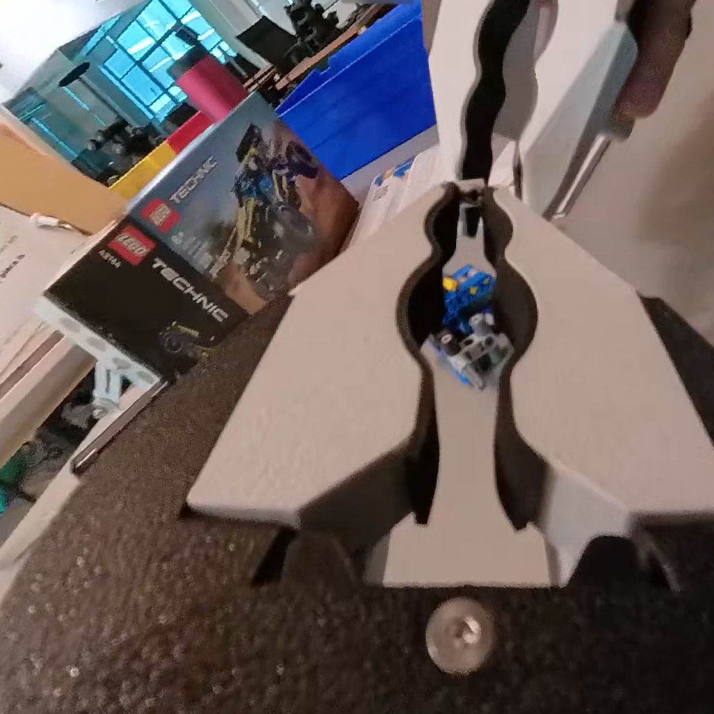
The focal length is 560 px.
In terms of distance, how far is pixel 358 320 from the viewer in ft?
0.31

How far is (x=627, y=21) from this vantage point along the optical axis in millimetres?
125

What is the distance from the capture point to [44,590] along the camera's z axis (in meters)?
0.07

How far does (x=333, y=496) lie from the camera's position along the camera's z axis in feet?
0.23

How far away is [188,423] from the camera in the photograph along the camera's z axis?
0.08 meters

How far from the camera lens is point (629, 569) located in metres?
0.06
